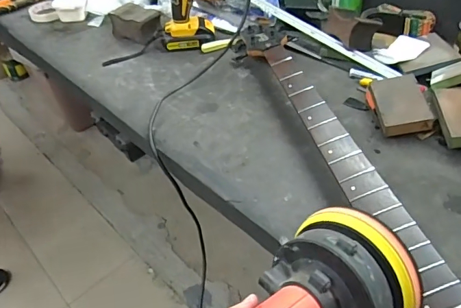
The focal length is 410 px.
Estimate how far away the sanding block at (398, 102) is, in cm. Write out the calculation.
Edge pixels: (396, 77), (411, 134)
True size ≈ 9.2 cm
Size in the image = √((411 − 396)² + (134 − 77)²) = 59 px
Distance = focal length × true size ÷ size in the image = 410 × 9.2 ÷ 59 = 63.9 cm
